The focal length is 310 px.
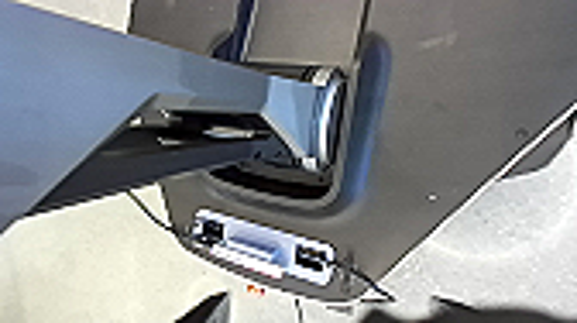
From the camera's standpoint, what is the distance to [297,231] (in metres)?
0.41

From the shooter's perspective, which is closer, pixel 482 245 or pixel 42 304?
pixel 482 245

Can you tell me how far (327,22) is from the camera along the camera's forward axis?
0.44m

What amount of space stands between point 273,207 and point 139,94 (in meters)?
0.30

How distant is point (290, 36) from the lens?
0.47 metres

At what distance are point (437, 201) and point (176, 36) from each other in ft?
1.49

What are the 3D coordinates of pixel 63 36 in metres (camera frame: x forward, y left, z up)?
(0.114, 0.082, 0.046)

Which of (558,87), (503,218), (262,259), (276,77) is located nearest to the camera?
(276,77)

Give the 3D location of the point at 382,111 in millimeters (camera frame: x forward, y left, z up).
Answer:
(363, -111, 58)

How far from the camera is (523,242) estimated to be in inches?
22.54

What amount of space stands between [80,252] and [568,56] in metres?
1.44

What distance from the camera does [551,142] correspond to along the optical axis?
1.055 feet

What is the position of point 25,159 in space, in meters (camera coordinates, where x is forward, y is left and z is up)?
(0.110, 0.093, 0.001)

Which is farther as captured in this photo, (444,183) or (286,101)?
(444,183)

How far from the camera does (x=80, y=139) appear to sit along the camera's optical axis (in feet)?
0.41

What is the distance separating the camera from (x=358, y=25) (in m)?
0.41

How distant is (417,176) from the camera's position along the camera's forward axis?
35.0 cm

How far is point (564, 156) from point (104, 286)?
1.38 meters

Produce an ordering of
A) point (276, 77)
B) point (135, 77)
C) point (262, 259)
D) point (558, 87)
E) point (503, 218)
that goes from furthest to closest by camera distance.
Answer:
point (503, 218), point (262, 259), point (558, 87), point (276, 77), point (135, 77)

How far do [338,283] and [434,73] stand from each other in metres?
0.27

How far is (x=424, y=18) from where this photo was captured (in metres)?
0.35

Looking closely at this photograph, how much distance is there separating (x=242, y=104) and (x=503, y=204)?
57.5 centimetres

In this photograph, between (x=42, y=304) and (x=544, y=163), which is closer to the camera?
(x=544, y=163)
